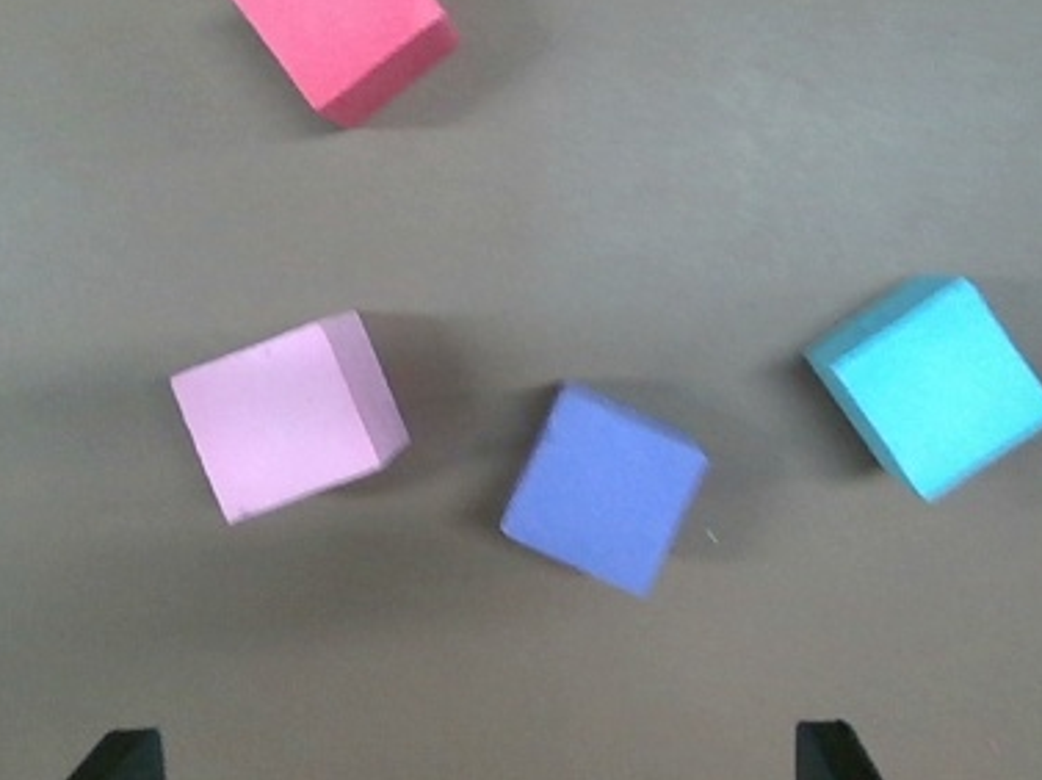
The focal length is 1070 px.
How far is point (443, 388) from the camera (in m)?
0.455
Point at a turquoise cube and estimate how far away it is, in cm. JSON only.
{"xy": [924, 369], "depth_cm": 38.9}
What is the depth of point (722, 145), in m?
0.442
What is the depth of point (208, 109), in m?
0.449
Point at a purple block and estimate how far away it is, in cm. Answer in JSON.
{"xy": [612, 479], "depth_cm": 39.5}
